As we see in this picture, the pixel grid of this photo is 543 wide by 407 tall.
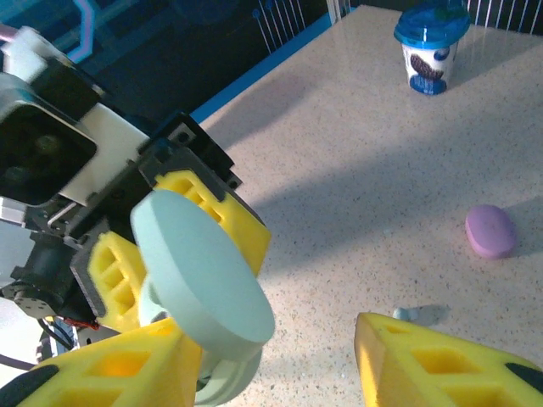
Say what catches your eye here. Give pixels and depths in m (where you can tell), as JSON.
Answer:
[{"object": "blue cup", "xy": [431, 42], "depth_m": 0.446}, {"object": "closed lilac case", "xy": [490, 231], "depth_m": 0.343}, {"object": "small pale blue earbud", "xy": [400, 314]}]

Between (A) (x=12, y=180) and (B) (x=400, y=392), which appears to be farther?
(A) (x=12, y=180)

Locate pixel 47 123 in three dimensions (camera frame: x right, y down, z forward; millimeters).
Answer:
(-89, -33, 130)

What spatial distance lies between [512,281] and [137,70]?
27.05 inches

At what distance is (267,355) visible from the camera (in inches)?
14.60

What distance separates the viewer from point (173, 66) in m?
0.680

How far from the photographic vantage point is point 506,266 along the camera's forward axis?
34.2 cm

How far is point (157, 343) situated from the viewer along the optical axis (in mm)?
72

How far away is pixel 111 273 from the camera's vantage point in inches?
5.83

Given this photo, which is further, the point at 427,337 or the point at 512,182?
the point at 512,182

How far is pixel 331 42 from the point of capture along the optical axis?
712 millimetres

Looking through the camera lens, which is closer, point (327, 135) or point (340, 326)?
point (340, 326)

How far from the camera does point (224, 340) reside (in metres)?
0.076

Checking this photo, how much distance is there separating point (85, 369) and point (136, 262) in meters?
0.089

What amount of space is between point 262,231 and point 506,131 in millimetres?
439

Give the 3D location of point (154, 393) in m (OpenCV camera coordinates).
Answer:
(-0.022, 0.034, 0.060)

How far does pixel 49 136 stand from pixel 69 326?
18.61 inches

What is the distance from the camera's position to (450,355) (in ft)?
0.228
